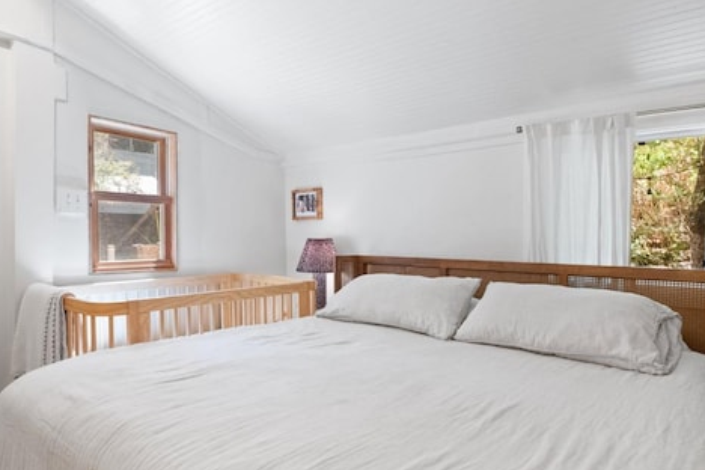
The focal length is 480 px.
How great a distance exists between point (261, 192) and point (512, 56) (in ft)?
7.91

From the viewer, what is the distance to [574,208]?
262cm

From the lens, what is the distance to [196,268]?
3672mm

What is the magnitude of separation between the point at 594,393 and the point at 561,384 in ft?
0.36

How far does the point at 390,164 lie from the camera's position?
3538 millimetres

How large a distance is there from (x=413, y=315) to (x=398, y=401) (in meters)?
1.00

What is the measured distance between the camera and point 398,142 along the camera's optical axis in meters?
3.47

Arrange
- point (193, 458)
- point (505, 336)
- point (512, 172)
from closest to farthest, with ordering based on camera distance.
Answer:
point (193, 458) → point (505, 336) → point (512, 172)

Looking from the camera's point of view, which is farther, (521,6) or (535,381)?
(521,6)

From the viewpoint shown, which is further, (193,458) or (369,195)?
(369,195)

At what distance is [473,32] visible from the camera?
2331mm

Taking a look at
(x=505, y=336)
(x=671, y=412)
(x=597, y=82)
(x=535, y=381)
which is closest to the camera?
(x=671, y=412)

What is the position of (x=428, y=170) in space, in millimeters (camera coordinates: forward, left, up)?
(3334, -530, 450)

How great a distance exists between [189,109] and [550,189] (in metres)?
2.59

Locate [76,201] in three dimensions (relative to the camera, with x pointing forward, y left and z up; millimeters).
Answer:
(2995, 1727, 215)

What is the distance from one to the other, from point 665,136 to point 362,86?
1.71m

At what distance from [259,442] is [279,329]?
4.28 feet

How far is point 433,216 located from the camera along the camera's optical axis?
330cm

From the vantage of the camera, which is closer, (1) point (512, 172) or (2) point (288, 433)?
(2) point (288, 433)

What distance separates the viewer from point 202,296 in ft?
8.37

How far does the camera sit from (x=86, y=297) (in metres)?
2.94

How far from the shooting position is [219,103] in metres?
3.66

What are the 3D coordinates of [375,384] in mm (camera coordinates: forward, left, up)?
(1565, -75, -476)
